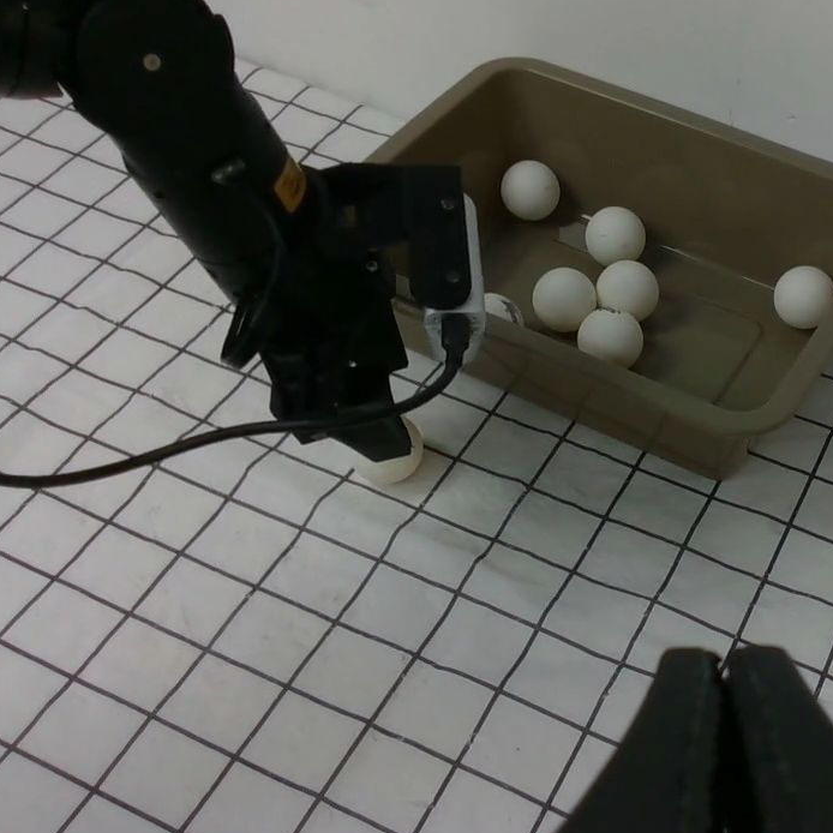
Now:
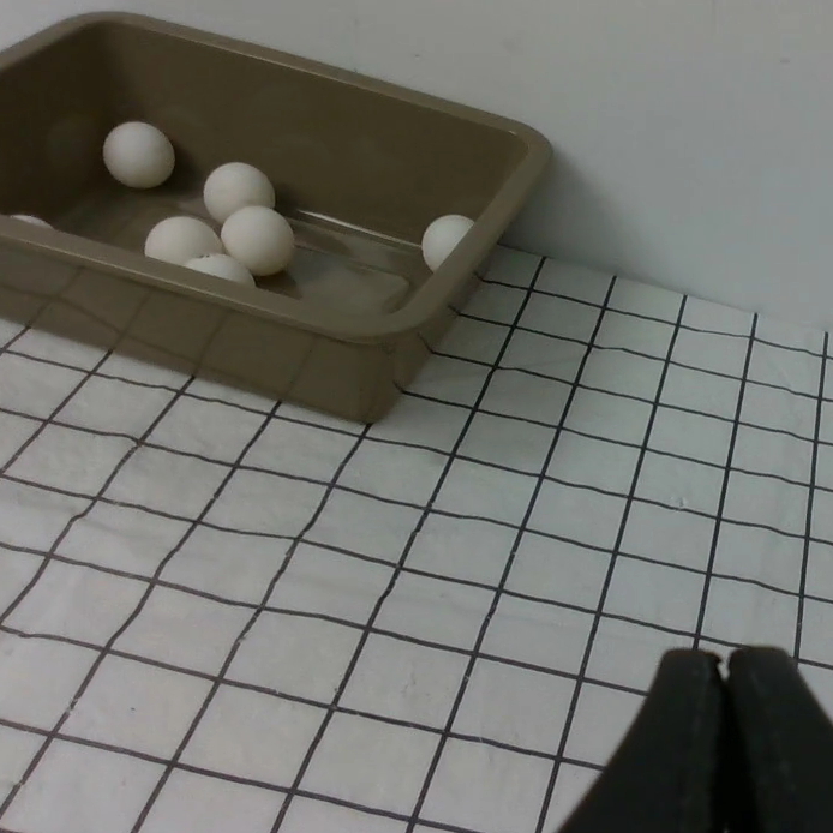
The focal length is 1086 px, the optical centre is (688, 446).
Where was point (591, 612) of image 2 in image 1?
out of view
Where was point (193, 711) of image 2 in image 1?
[565, 758]
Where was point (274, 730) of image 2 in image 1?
hidden
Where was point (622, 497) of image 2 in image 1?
out of view
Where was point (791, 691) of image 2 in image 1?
on the gripper
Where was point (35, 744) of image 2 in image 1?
[444, 771]
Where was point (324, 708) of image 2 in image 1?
hidden
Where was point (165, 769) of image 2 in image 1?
[540, 811]
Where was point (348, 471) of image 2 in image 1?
[698, 533]
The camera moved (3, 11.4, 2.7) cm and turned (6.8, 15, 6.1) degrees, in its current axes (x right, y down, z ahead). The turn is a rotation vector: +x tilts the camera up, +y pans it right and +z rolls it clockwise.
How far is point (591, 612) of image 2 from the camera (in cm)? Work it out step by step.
In image 1: out of view, so can't triangulate
Depth: about 51.1 cm
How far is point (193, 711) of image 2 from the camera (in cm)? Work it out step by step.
In image 1: (565, 758)
Lens distortion: small
Without the rotation = (565, 758) rotated by (-6.8, -15, -6.1) degrees = (295, 958)
Shift in y = 958 - 711 = 247 px
Pixels from centre = 958 - 446 = 512 px
Depth = (focal length * move down - pixels from centre * move ahead) / shift = (1086 * 11.4 - 512 * 2.7) / 247 = (12380.4 - 1382.4) / 247 = 10998 / 247 = 44.5 cm
